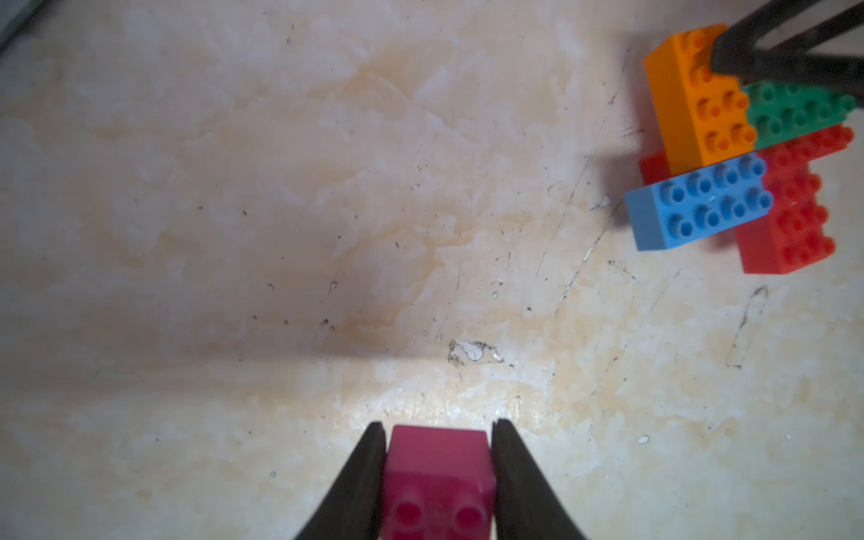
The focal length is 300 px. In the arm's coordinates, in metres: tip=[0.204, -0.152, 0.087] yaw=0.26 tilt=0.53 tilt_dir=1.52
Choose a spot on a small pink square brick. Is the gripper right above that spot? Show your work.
Small pink square brick: pixel (439, 472)
Where the gripper would land: (435, 438)
Gap right in the image ≈ -0.001 m
Gap up in the image ≈ -0.001 m
Image right, in the arm's axes = (cos(yaw), sin(yaw)) = (cos(0.26), sin(0.26)) = (0.966, 0.257)
Image up, in the arm's axes = (-sin(yaw), cos(yaw)) = (-0.257, 0.966)
Move = gap right × image right + gap up × image up = -0.001 × (0.966, 0.257) + (-0.001) × (-0.257, 0.966) = (-0.001, -0.001) m
New position = tip + move = (0.204, -0.152) + (-0.001, -0.001) = (0.203, -0.153) m
Distance to move = √((-0.001)² + (-0.001)²) = 0.001 m
Lined up (within 0.02 m)? 0.001 < 0.02, so yes
